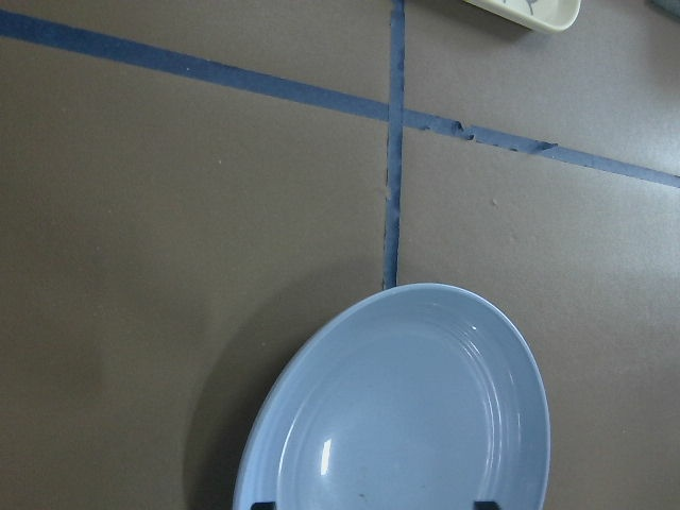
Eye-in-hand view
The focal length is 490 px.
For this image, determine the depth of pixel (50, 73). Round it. About 8 inches.
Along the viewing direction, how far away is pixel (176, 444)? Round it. It's roughly 9 inches from the lens.
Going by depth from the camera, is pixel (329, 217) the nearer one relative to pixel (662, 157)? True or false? True.
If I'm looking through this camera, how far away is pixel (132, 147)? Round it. About 8 inches from the camera.
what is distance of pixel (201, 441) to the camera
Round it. The depth is 9 inches.
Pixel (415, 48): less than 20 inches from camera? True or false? True.
